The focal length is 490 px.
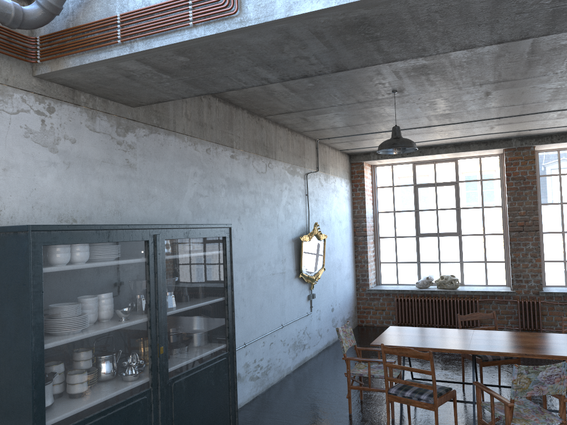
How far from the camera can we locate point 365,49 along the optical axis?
336cm

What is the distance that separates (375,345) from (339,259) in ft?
15.4

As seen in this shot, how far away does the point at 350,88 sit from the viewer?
5952mm

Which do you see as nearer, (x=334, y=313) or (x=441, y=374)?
(x=441, y=374)

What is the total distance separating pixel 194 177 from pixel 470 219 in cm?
751

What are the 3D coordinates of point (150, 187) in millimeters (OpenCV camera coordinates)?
(-1302, -242, 4821)

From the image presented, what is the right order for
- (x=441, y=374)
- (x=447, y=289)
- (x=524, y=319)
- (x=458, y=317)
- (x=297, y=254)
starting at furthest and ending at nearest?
(x=447, y=289) → (x=524, y=319) → (x=297, y=254) → (x=441, y=374) → (x=458, y=317)

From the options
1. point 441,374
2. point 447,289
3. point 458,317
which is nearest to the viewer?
point 458,317

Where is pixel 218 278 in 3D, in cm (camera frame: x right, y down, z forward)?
(-64, 65, 481)

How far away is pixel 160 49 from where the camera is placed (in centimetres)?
322

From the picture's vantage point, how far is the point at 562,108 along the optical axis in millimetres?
7395

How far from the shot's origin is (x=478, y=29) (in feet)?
10.1

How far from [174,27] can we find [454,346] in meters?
4.23

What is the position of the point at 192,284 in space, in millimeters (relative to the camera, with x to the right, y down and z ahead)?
(-815, 645, 4418)

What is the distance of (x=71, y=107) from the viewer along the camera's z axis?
3.97m

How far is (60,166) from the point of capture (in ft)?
12.6

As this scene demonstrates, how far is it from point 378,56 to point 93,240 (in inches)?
93.3

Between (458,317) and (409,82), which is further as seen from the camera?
(458,317)

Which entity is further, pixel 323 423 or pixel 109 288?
pixel 323 423

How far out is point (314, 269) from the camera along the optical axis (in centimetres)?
864

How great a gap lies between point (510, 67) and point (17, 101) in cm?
482

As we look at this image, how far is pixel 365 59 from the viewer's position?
3.56m

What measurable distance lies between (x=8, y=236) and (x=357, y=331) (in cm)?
857
